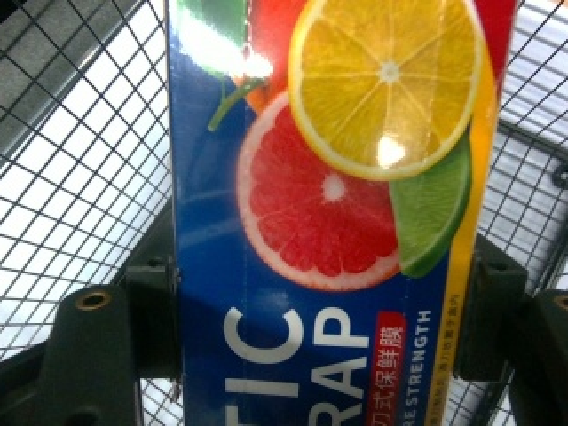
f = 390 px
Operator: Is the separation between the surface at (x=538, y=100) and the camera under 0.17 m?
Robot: no
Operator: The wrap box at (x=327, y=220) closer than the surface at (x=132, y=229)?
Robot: yes
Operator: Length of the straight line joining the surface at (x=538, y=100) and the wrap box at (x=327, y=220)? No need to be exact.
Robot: Roughly 24 cm.
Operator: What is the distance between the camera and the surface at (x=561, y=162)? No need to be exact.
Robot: 23 cm from the camera.
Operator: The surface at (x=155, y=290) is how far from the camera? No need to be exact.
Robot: Roughly 6 cm from the viewpoint.
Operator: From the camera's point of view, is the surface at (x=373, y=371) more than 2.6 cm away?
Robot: yes
